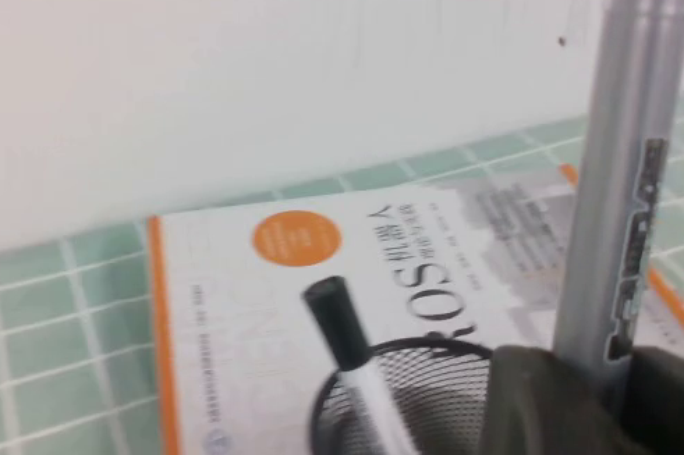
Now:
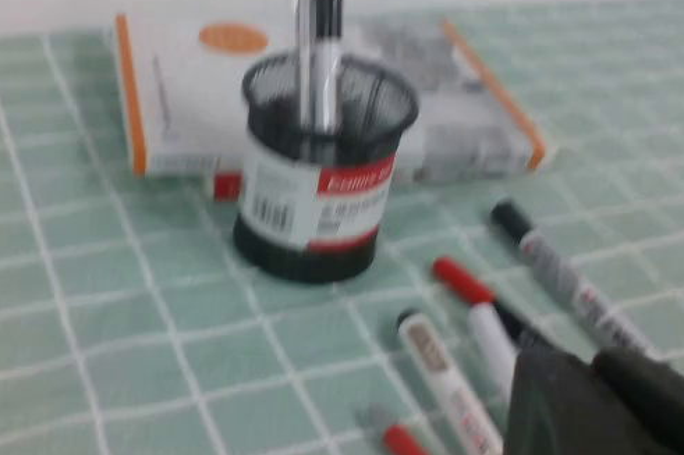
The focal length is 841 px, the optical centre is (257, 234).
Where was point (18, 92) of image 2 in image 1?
[31, 343]
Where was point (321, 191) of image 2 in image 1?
out of view
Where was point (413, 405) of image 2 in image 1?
out of view
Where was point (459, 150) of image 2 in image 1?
hidden
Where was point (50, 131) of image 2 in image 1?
[68, 410]
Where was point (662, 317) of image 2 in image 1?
out of view
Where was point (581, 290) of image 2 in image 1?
out of view
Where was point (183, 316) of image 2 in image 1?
out of view
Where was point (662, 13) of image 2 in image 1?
out of view
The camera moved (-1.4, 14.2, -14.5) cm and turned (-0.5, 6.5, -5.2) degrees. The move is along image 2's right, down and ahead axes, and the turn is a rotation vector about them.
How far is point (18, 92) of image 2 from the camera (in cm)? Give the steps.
Match in image 1: (31, 343)
Lens distortion: small
Without the rotation = (31, 343) rotated by (0.5, -6.5, 5.2) degrees = (-84, 313)
Shift in y = 313 - 92 = 221 px
Pixels from centre = 313 - 234 = 79 px
Depth = (focal length · move down - pixels from centre · move ahead) / shift = (841 · 14.2 - 79 · (-14.5)) / 221 = (11942.2 - (-1145.5)) / 221 = 13087.7 / 221 = 59.2 cm
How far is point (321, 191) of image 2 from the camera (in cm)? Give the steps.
Match in image 1: out of view, so can't triangulate
Estimated depth ≈ 42.0 cm
